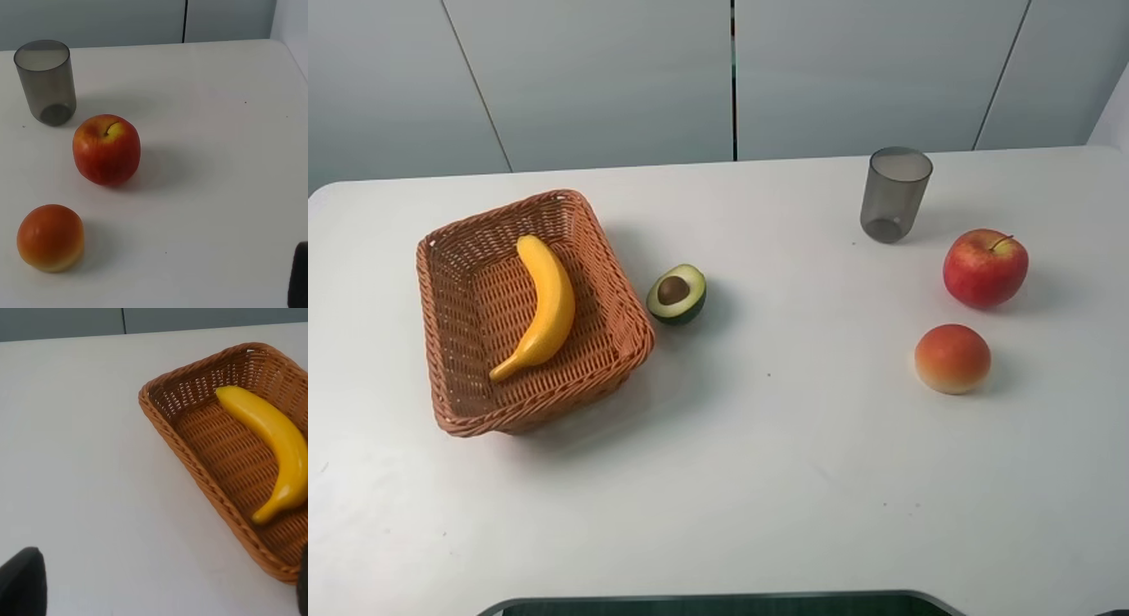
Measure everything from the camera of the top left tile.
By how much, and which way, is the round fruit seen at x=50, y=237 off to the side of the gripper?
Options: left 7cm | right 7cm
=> left 7cm
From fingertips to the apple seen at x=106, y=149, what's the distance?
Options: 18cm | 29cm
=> 29cm
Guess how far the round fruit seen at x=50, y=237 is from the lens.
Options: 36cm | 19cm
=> 36cm
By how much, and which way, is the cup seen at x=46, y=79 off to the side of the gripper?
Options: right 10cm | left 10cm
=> left 10cm
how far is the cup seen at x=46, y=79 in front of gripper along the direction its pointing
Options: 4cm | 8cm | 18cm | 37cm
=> 37cm
